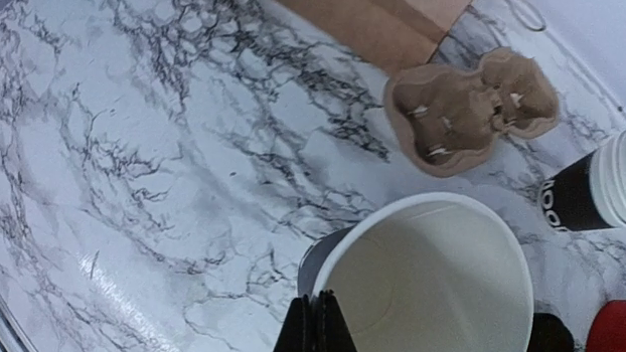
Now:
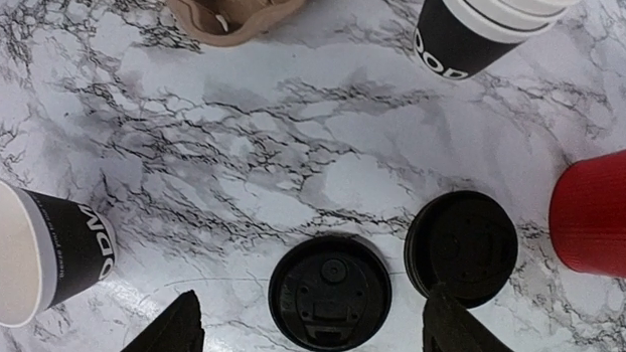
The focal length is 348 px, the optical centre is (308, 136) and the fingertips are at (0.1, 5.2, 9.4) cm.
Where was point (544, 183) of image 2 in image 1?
[590, 312]
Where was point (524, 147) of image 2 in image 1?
[584, 285]
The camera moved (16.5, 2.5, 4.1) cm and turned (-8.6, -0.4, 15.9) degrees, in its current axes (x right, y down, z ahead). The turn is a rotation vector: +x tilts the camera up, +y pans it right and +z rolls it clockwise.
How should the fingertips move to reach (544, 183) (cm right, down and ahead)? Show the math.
Match in image 1: (590, 312)
Lens distortion: too large to triangulate
Depth by eye ≈ 25.3 cm
Right of the camera ≈ 20.6 cm
Down from the camera ≈ 4.1 cm
From the fingertips = (right, down, depth) − fingertips = (20.6, 4.1, 25.3) − (0.1, 5.2, 9.4) = (20.5, -1.1, 15.9) cm
Between the fingers? no
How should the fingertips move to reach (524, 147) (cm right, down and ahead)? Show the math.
Match in image 1: (584, 285)
Lens distortion: too large to triangulate
Depth by eye ≈ 26.0 cm
Right of the camera ≈ 18.6 cm
Down from the camera ≈ 1.0 cm
From the fingertips = (right, down, depth) − fingertips = (18.6, 1.0, 26.0) − (0.1, 5.2, 9.4) = (18.5, -4.2, 16.6) cm
Between the fingers? no
